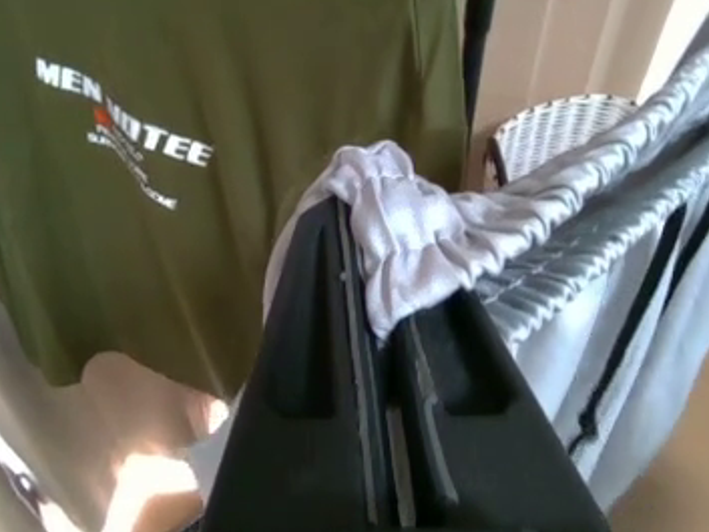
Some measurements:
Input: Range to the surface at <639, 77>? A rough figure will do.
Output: Its depth is about 53 in.
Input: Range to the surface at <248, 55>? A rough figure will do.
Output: Its depth is about 14 in.
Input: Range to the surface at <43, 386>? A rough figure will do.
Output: Its depth is about 29 in.
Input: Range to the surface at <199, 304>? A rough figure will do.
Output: Its depth is about 21 in.
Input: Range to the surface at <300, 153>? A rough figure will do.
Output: Its depth is about 15 in.
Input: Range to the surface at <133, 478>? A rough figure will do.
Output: Its depth is about 40 in.
